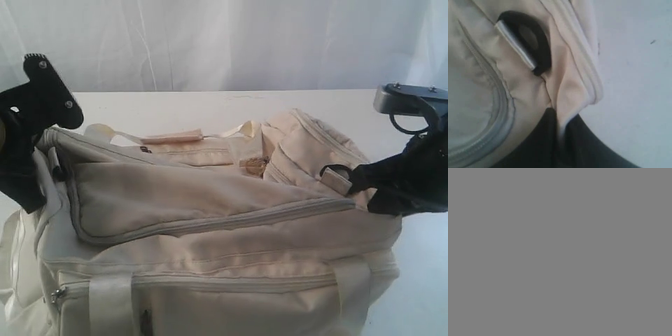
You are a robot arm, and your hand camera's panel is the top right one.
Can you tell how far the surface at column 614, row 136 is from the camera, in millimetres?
252 millimetres

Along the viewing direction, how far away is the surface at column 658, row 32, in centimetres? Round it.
24 centimetres

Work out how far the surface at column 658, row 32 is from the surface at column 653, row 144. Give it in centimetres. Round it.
15 centimetres

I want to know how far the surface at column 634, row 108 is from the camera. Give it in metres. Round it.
0.24 metres

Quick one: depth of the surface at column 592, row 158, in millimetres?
64 millimetres

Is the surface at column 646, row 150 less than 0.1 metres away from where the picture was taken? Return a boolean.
false

